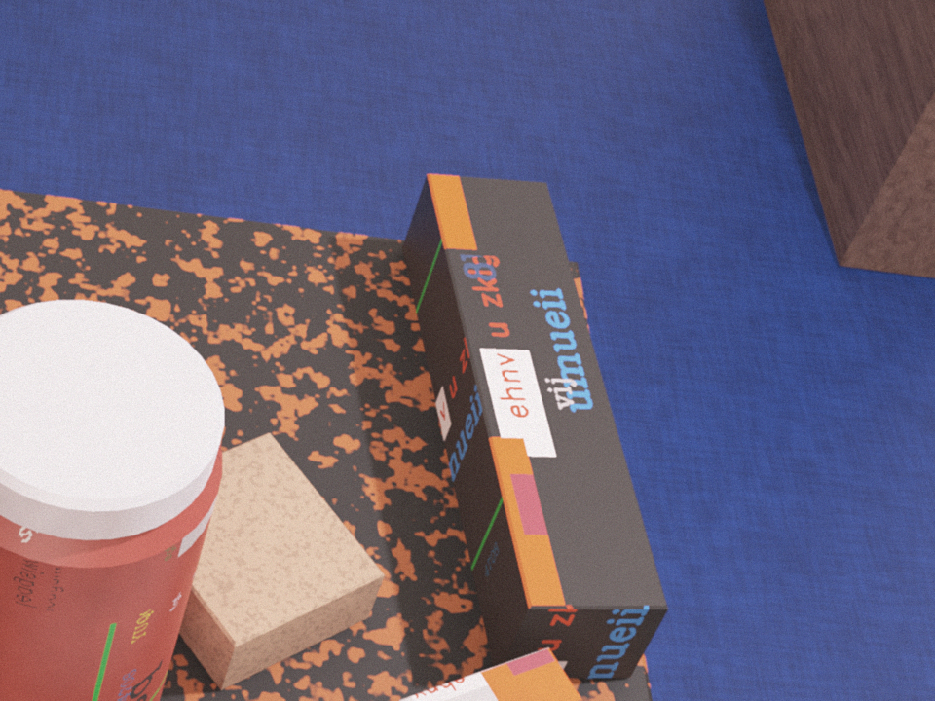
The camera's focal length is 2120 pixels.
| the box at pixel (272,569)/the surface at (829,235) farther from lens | surface at (829,235) |
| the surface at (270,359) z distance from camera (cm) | 71 |
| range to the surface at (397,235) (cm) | 183 |
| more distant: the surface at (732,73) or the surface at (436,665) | surface at (732,73) |
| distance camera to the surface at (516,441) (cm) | 66 |
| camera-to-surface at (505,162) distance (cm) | 193 |
